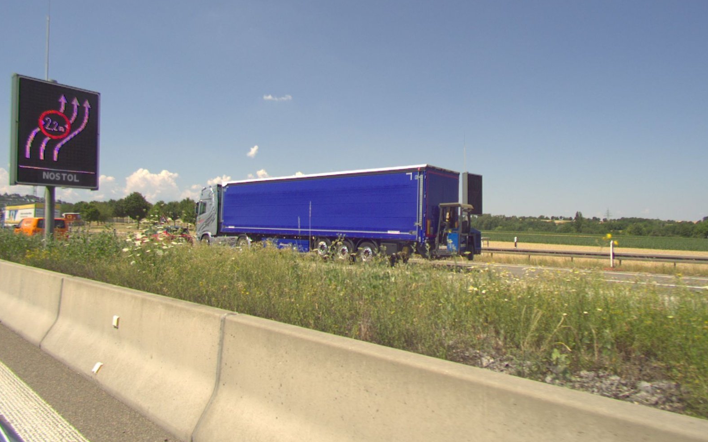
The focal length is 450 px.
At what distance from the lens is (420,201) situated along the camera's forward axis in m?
16.4

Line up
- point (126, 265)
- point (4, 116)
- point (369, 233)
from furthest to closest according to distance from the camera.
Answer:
point (369, 233) → point (4, 116) → point (126, 265)

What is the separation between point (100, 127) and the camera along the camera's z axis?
1158 centimetres

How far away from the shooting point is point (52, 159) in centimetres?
1077

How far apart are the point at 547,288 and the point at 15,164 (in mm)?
13356

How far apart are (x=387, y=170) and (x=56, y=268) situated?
12516 millimetres

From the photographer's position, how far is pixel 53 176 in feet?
35.5

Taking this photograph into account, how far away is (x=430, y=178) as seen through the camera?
1614 centimetres

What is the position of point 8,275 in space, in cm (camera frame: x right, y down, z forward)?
(-530, 81, 692)

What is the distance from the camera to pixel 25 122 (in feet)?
33.9

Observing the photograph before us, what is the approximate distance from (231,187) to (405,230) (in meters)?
11.8

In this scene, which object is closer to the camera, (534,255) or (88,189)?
(88,189)

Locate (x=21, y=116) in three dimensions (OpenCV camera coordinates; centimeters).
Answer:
(-757, -231, 1017)

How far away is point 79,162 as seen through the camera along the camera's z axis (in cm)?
1136

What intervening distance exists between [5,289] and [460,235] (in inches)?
503

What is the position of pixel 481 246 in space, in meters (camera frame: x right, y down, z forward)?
(4.39, 0.86, 15.24)

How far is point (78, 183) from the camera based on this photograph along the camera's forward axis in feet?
36.7

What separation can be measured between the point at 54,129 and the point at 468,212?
12830 millimetres

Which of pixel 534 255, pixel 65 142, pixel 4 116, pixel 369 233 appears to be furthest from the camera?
pixel 534 255

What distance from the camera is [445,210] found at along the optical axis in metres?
15.6

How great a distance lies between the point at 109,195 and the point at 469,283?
10251 millimetres

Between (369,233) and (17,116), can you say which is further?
(369,233)
